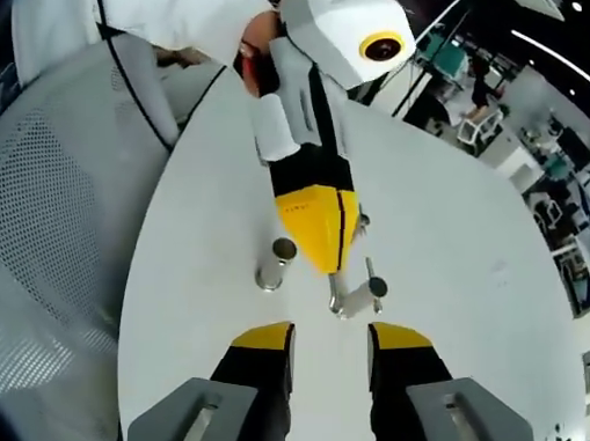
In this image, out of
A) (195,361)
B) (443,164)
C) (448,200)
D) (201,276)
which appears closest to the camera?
(195,361)

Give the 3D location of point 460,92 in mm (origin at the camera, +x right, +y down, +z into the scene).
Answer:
(1480, -1183, 1632)

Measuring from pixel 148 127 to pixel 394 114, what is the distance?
1.99 metres

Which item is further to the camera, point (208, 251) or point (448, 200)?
point (448, 200)

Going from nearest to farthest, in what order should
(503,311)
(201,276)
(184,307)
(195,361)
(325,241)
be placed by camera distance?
1. (325,241)
2. (195,361)
3. (184,307)
4. (201,276)
5. (503,311)

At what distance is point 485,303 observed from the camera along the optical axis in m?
0.30

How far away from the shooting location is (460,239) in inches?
14.64

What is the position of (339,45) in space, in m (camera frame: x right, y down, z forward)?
(0.022, -0.097, 0.109)

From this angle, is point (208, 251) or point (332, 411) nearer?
point (332, 411)

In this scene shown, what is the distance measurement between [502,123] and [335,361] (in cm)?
398.1

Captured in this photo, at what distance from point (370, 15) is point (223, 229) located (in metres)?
0.23

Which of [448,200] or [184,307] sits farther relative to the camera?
[448,200]

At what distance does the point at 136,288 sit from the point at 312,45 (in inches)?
9.13

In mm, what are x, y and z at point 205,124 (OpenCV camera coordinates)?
(-138, -144, 335)

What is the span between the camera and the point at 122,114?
0.21m

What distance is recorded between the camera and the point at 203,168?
0.29 meters

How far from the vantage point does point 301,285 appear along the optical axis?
239 millimetres

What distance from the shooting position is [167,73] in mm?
656

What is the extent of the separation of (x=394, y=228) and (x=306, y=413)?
0.26 metres

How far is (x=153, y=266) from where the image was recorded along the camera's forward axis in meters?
0.20

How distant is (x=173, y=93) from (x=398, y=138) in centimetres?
66.3

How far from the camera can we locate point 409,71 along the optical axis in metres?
1.59

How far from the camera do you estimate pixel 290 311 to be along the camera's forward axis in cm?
21.9
